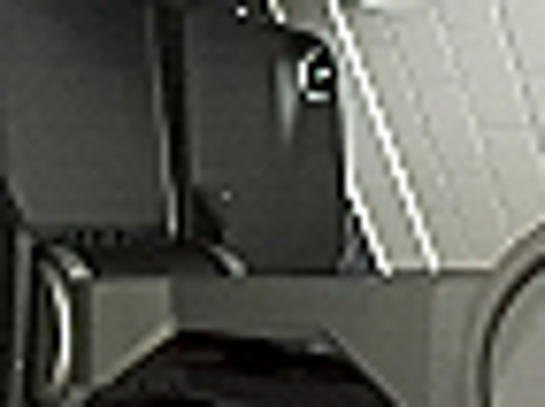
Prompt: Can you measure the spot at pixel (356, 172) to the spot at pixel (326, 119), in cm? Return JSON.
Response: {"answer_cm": 46.3}

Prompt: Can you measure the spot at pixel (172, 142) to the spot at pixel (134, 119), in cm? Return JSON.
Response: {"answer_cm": 4.5}

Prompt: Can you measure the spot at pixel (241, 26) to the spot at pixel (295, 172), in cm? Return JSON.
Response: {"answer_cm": 16.3}

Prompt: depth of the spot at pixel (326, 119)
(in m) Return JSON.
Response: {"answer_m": 0.797}

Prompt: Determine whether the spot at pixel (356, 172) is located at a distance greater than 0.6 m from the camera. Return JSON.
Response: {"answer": true}

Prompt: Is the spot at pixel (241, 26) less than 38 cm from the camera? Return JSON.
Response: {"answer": false}

